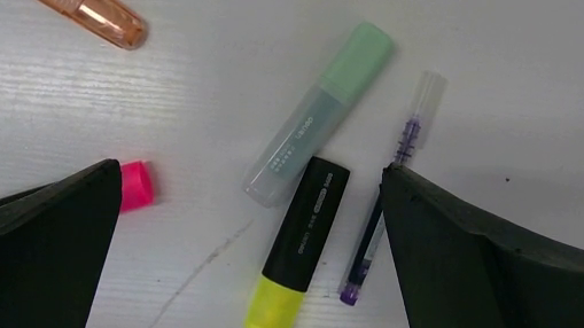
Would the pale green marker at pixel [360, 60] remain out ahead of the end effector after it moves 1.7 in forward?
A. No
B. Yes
B. Yes
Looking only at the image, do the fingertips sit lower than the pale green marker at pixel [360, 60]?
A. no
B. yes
B. yes
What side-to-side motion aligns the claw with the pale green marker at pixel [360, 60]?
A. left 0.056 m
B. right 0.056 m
B. right 0.056 m
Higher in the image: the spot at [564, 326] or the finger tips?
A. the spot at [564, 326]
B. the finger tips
B. the finger tips
